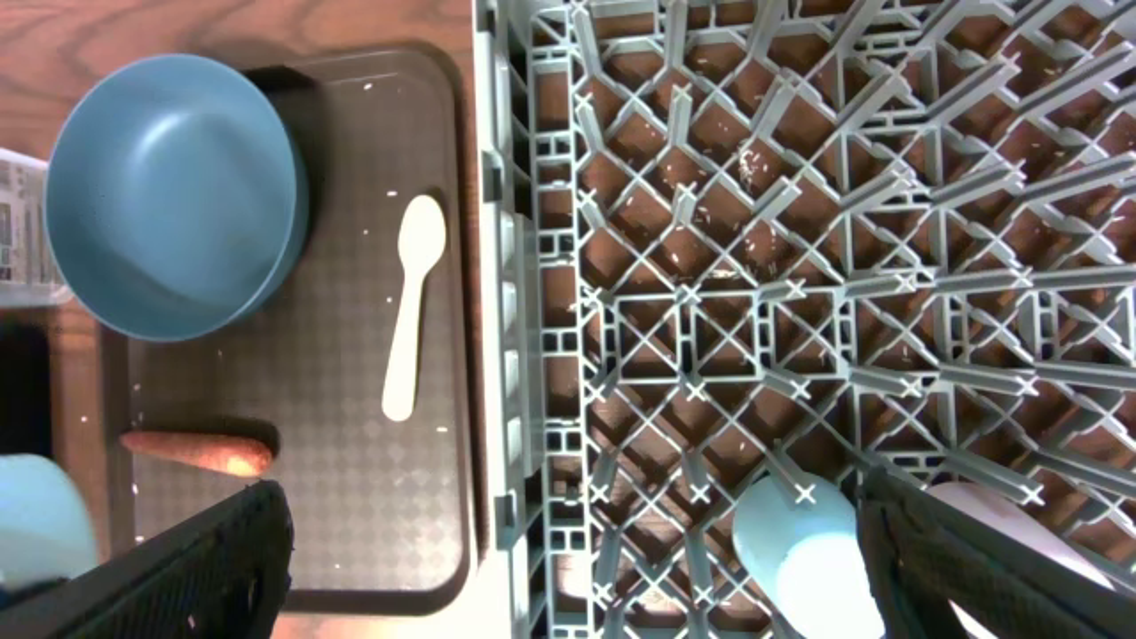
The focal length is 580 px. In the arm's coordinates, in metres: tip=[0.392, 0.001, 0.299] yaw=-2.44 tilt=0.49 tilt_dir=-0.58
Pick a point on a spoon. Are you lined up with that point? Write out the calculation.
Spoon: pixel (423, 224)
Spot straight below the gripper: (630, 389)
Error right in the image: about -0.146 m
Error up in the image: about 0.113 m
Image right, in the arm's axes = (cos(yaw), sin(yaw)) = (cos(-2.44), sin(-2.44)) = (-0.764, -0.645)
Image up, in the arm's axes = (-sin(yaw), cos(yaw)) = (0.645, -0.764)
Move = error right * image right + error up * image up = -0.146 * (-0.764, -0.645) + 0.113 * (0.645, -0.764) = (0.184, 0.008) m
New position = tip + move = (0.392, 0.001) + (0.184, 0.008) = (0.576, 0.009) m
Length of the move = sqrt(0.184^2 + 0.008^2) = 0.184 m
Lined up (within 0.02 m)? 0.184 >= 0.02, so no
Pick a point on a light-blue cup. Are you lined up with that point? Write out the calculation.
Light-blue cup: pixel (794, 538)
Spot straight below the gripper: (630, 389)
Error right in the image: about 0.084 m
Error up in the image: about -0.066 m
Image right, in the arm's axes = (cos(yaw), sin(yaw)) = (cos(-2.44), sin(-2.44)) = (-0.764, -0.645)
Image up, in the arm's axes = (-sin(yaw), cos(yaw)) = (0.645, -0.764)
Move = error right * image right + error up * image up = 0.084 * (-0.764, -0.645) + (-0.066) * (0.645, -0.764) = (-0.107, -0.004) m
New position = tip + move = (0.392, 0.001) + (-0.107, -0.004) = (0.285, -0.003) m
Length of the move = sqrt((-0.107)^2 + (-0.004)^2) = 0.107 m
Lined up (within 0.02 m)? 0.107 >= 0.02, so no
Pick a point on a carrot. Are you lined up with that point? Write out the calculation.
Carrot: pixel (235, 455)
Spot straight below the gripper: (630, 389)
Error right in the image: about -0.284 m
Error up in the image: about -0.053 m
Image right, in the arm's axes = (cos(yaw), sin(yaw)) = (cos(-2.44), sin(-2.44)) = (-0.764, -0.645)
Image up, in the arm's axes = (-sin(yaw), cos(yaw)) = (0.645, -0.764)
Move = error right * image right + error up * image up = -0.284 * (-0.764, -0.645) + (-0.053) * (0.645, -0.764) = (0.183, 0.224) m
New position = tip + move = (0.392, 0.001) + (0.183, 0.224) = (0.575, 0.225) m
Length of the move = sqrt(0.183^2 + 0.224^2) = 0.289 m
Lined up (within 0.02 m)? 0.289 >= 0.02, so no
